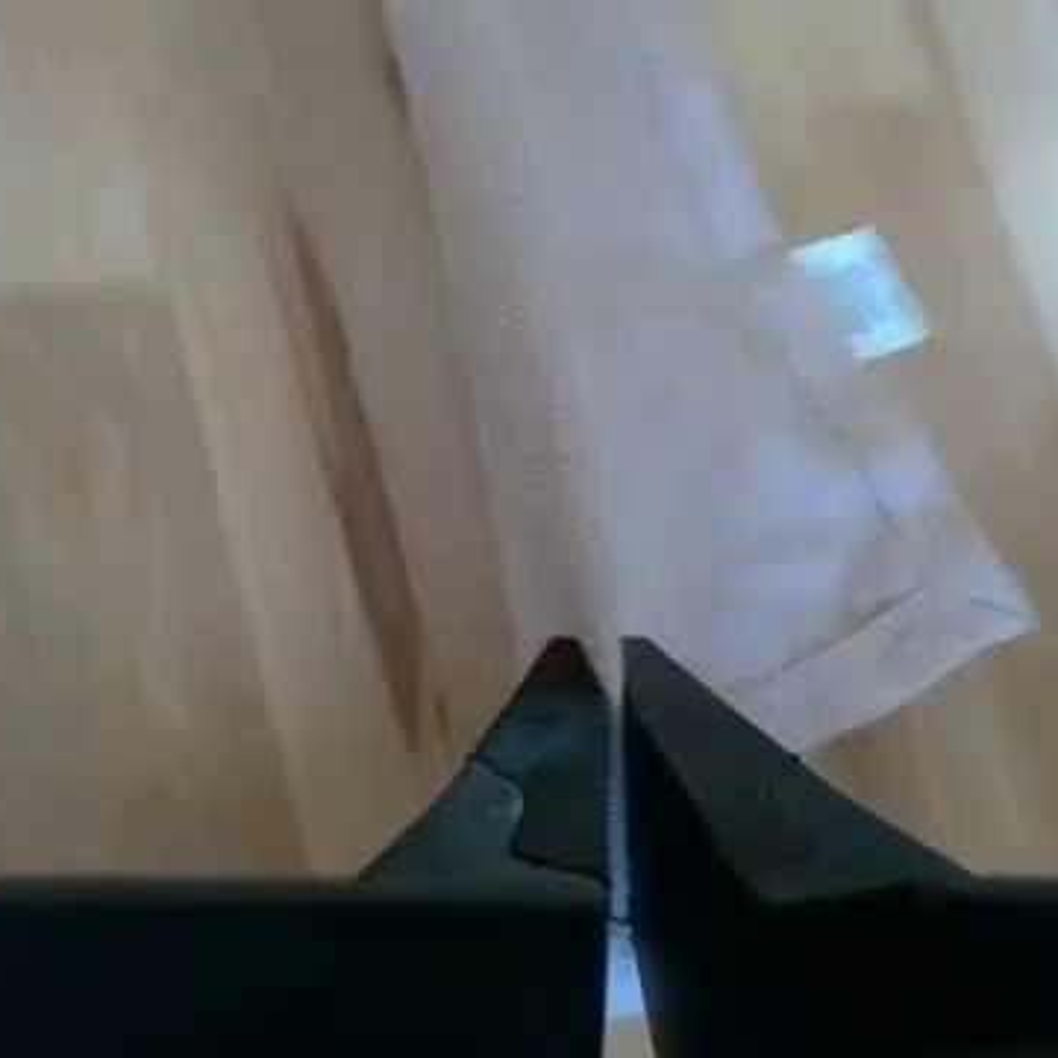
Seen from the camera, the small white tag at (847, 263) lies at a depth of 20 centimetres.
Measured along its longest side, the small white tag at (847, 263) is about 3 centimetres.
